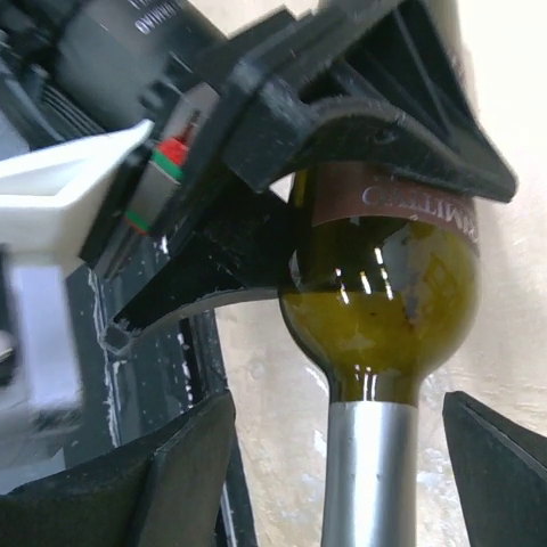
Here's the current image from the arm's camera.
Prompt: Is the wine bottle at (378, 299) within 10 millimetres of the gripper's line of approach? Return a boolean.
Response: false

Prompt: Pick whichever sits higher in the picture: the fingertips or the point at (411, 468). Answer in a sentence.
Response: In the picture, the fingertips appear higher than the point at (411, 468).

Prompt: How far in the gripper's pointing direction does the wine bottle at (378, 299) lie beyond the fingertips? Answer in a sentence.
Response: I'd say 23 millimetres.

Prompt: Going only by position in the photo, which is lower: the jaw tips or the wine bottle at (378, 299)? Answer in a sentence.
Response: In the photo, the jaw tips appear lower than the wine bottle at (378, 299).

